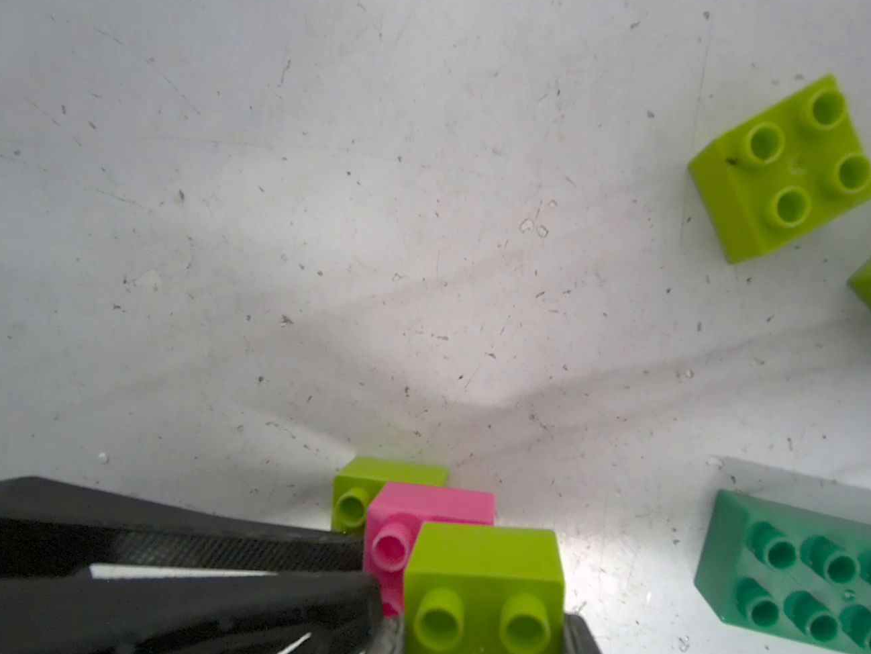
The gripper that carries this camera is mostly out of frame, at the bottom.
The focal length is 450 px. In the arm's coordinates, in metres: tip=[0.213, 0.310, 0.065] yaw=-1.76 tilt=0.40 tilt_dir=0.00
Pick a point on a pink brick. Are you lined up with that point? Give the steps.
Pink brick: pixel (428, 512)
Going straight down, the gripper lands at: (490, 640)
Error right in the picture ≈ -0.017 m
Error up in the picture ≈ 0.019 m
Picture right, in the arm's axes = (cos(yaw), sin(yaw)) = (cos(-1.76), sin(-1.76)) = (-0.188, -0.982)
Picture up, in the arm's axes = (-sin(yaw), cos(yaw)) = (0.982, -0.188)
Move = error right × picture right + error up × picture up = -0.017 × (-0.188, -0.982) + 0.019 × (0.982, -0.188) = (0.022, 0.013) m
New position = tip + move = (0.213, 0.310) + (0.022, 0.013) = (0.235, 0.323) m
Distance to move = √(0.022² + 0.013²) = 0.026 m
Lined up (within 0.02 m)? 0.026 ≥ 0.02, so no
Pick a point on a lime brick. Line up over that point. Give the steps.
Lime brick: pixel (485, 610)
Going straight down, the gripper lands at: (490, 640)
Error right in the picture ≈ -0.001 m
Error up in the picture ≈ 0.011 m
Picture right, in the arm's axes = (cos(yaw), sin(yaw)) = (cos(-1.76), sin(-1.76)) = (-0.188, -0.982)
Picture up, in the arm's axes = (-sin(yaw), cos(yaw)) = (0.982, -0.188)
Move = error right × picture right + error up × picture up = -0.001 × (-0.188, -0.982) + 0.011 × (0.982, -0.188) = (0.011, -0.001) m
New position = tip + move = (0.213, 0.310) + (0.011, -0.001) = (0.224, 0.309) m
Distance to move = √(0.011² + (-0.001)²) = 0.011 m
Lined up before moving (within 0.02 m)? 0.011 < 0.02, so yes
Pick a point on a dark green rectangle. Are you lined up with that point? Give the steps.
Dark green rectangle: pixel (834, 581)
Going straight down, the gripper lands at: (490, 640)
Error right in the picture ≈ 0.088 m
Error up in the picture ≈ 0.001 m
Picture right, in the arm's axes = (cos(yaw), sin(yaw)) = (cos(-1.76), sin(-1.76)) = (-0.188, -0.982)
Picture up, in the arm's axes = (-sin(yaw), cos(yaw)) = (0.982, -0.188)
Move = error right × picture right + error up × picture up = 0.088 × (-0.188, -0.982) + 0.001 × (0.982, -0.188) = (-0.016, -0.087) m
New position = tip + move = (0.213, 0.310) + (-0.016, -0.087) = (0.197, 0.223) m
Distance to move = √((-0.016)² + (-0.087)²) = 0.088 m
Lined up (within 0.02 m)? 0.088 ≥ 0.02, so no
